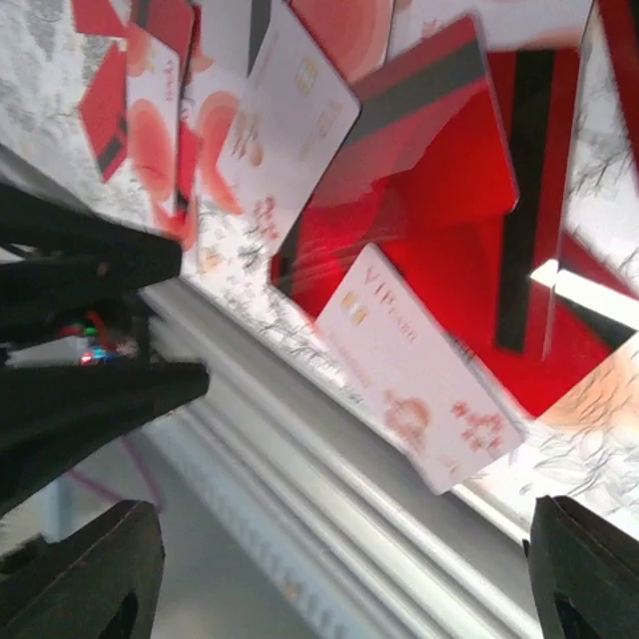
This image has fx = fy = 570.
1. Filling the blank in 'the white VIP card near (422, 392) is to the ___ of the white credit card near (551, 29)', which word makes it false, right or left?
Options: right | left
right
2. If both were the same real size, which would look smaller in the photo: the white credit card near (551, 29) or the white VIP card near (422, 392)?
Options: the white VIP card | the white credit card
the white VIP card
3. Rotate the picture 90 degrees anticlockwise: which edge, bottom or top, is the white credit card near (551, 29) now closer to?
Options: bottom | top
top
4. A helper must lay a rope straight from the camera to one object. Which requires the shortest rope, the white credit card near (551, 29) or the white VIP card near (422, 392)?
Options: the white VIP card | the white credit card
the white credit card
